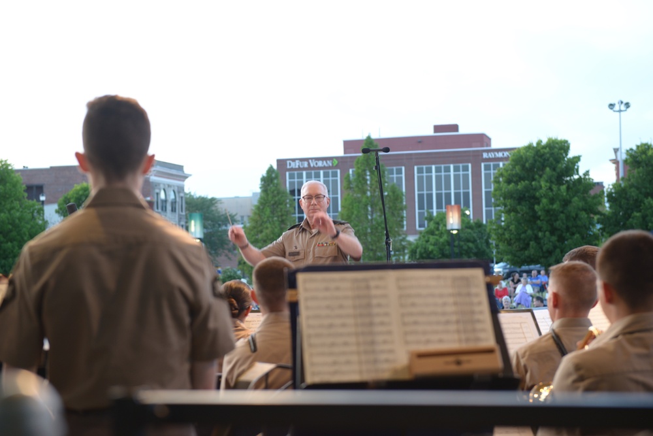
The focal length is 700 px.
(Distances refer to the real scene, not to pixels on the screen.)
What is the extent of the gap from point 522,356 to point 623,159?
141 ft

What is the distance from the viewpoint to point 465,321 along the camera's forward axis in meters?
2.25

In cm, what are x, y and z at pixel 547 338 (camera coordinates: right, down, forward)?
(114, 62, 361)

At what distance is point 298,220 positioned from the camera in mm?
59281

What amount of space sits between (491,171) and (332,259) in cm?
6003

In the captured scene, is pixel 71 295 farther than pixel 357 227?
No

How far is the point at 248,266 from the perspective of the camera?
47875 millimetres

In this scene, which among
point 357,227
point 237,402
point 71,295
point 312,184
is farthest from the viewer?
point 357,227

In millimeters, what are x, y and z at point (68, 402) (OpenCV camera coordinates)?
(-767, 547, 2074)

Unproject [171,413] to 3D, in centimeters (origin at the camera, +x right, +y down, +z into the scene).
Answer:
(-34, 43, 152)

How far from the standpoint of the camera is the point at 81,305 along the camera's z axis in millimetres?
2064

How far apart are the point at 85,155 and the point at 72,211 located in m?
3.31

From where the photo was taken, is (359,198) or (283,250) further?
(359,198)

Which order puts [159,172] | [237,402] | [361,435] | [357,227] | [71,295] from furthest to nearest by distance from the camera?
[159,172] > [357,227] > [361,435] > [71,295] > [237,402]

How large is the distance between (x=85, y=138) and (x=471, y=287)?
53.3 inches

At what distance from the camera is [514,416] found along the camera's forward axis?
1409 mm

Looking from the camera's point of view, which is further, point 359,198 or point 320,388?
point 359,198

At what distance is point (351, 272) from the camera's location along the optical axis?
7.44 feet

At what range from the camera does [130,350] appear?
2.06 m

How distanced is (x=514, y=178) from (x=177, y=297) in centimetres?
3645

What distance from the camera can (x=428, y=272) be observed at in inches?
90.7

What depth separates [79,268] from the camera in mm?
2090

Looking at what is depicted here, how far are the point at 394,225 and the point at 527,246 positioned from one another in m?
13.4
